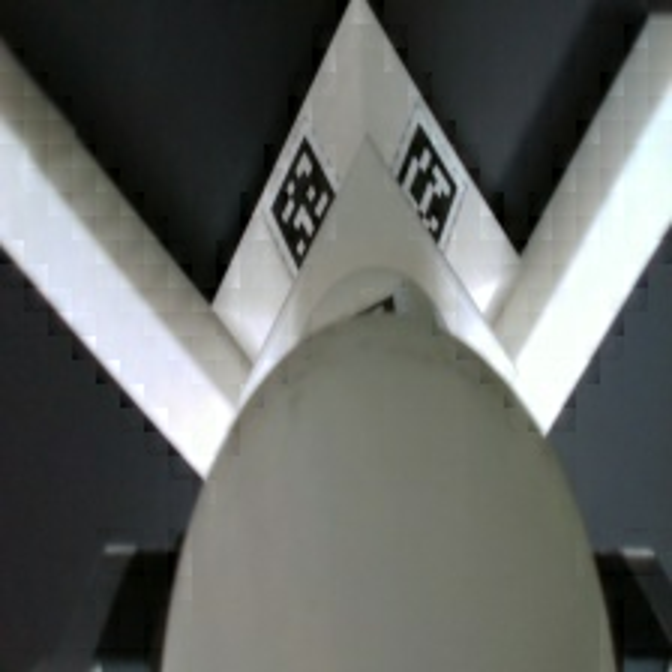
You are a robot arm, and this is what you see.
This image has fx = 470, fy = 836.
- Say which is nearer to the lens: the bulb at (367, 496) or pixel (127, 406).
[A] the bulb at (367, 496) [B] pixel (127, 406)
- A
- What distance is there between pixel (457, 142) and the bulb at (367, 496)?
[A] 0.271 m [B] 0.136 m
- B
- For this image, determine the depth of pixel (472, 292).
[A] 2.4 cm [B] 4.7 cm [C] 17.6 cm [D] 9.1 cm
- C
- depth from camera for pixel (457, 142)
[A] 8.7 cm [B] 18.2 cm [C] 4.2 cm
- B
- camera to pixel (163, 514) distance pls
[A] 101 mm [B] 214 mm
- B
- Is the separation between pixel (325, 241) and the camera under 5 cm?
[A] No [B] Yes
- A
